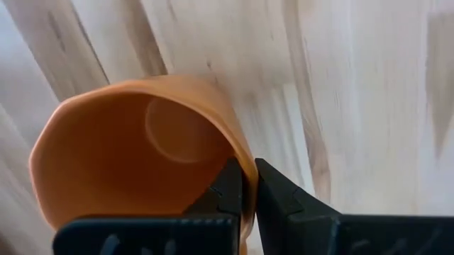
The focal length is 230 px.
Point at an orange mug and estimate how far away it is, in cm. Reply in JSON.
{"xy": [139, 140], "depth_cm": 15.8}
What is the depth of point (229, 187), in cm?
7.4
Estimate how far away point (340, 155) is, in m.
0.19
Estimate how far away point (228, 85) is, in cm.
16.8
